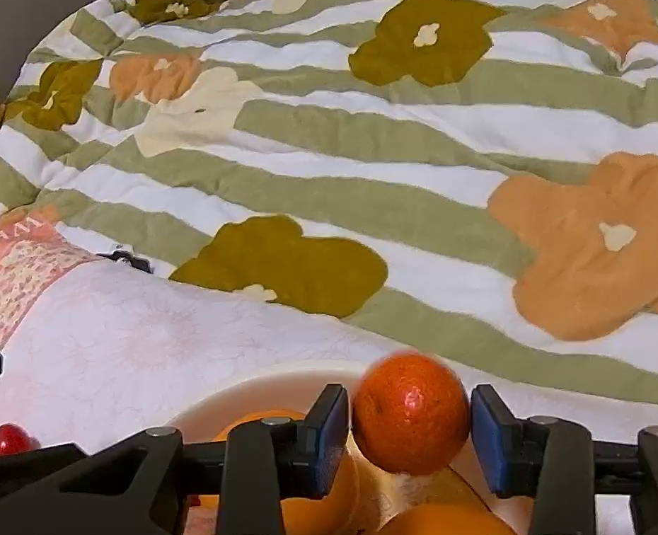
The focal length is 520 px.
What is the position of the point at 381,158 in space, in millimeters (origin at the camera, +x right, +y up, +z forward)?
(64, 137, 650)

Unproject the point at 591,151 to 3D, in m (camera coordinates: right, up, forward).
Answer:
(0.296, 0.135, 0.541)

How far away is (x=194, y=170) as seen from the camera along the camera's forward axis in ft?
2.589

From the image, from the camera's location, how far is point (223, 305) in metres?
0.338

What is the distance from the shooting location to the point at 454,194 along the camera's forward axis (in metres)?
0.560

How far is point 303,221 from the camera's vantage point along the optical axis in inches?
24.62

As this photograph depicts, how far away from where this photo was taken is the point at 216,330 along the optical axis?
30.5cm

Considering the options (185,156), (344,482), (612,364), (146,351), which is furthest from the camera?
(185,156)

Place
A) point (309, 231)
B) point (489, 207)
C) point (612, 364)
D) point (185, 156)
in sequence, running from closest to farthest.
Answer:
point (612, 364)
point (489, 207)
point (309, 231)
point (185, 156)

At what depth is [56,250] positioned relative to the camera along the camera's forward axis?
43.2 centimetres

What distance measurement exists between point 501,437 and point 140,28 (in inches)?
55.74

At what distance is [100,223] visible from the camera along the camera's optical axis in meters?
0.792

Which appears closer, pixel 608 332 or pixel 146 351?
pixel 146 351

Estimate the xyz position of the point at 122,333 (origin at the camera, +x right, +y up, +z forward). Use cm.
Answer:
(-13.2, -4.1, 31.8)

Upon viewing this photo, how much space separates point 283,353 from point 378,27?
738mm

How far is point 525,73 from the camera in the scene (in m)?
0.611

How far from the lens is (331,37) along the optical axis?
89.5 cm

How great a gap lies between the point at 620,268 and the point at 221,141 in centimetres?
59.8

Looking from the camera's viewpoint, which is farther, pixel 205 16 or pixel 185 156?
pixel 205 16

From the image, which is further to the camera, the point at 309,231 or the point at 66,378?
the point at 309,231

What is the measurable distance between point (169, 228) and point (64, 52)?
2.660 feet

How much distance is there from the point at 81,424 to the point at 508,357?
1.109 ft

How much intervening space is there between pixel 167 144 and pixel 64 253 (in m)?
0.475
